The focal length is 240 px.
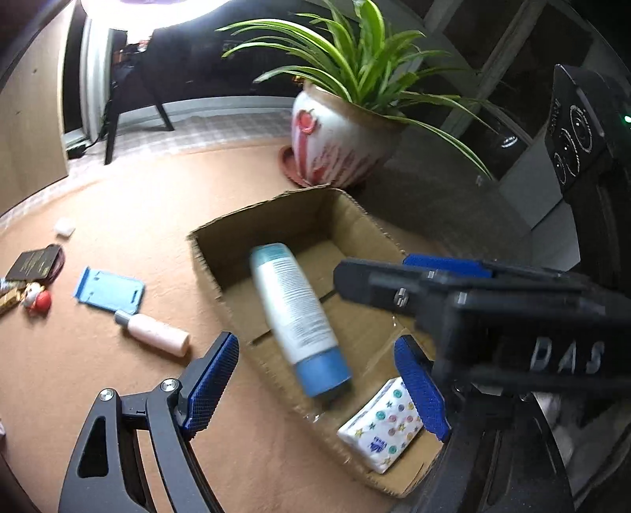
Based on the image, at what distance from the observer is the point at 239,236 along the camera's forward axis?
0.699ft

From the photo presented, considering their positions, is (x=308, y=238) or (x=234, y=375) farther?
(x=308, y=238)

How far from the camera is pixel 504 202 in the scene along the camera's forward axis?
925 millimetres

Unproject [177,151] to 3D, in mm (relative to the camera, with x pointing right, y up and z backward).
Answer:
(-223, 188, -309)

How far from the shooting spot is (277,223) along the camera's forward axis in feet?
0.789

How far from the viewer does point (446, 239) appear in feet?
1.376

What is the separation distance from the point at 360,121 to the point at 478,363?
270mm

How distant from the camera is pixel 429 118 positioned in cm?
105.5

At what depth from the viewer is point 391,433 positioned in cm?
15.7

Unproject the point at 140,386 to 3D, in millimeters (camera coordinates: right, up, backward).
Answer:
(-144, -95, -142)

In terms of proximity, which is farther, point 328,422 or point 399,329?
point 399,329

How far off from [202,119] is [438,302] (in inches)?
20.61

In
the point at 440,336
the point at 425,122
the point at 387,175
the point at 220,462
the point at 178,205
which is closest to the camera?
the point at 440,336

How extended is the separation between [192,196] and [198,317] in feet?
0.528

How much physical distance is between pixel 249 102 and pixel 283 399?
596mm

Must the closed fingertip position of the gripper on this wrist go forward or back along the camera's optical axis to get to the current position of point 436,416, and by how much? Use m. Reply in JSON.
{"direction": "back", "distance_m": 0.067}

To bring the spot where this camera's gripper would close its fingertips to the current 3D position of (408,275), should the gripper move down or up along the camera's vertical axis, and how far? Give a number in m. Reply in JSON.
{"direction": "up", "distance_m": 0.033}

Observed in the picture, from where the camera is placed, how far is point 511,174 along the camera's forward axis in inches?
38.19

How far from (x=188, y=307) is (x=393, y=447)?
21.5 cm

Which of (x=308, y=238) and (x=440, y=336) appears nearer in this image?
(x=440, y=336)

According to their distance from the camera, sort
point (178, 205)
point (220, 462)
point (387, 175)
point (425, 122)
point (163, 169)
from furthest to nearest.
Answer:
point (425, 122) → point (387, 175) → point (163, 169) → point (178, 205) → point (220, 462)

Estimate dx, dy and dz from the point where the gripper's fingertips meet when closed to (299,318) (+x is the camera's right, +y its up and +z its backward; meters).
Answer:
(-0.013, -0.005, -0.062)

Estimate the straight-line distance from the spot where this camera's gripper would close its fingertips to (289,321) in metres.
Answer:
0.063

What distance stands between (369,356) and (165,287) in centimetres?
21.0

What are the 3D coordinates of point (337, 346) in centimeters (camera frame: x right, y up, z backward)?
(1.8, -6.5, -19.9)

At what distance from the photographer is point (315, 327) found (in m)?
0.192

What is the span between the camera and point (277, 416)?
17.2 cm
